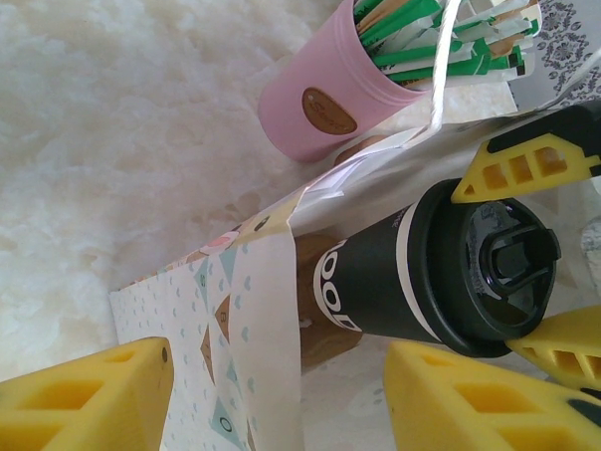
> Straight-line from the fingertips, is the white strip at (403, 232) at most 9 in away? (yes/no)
Yes.
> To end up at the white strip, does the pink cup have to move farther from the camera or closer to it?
Closer.
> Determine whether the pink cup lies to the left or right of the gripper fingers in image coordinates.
Right.
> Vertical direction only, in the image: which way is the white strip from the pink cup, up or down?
Down.
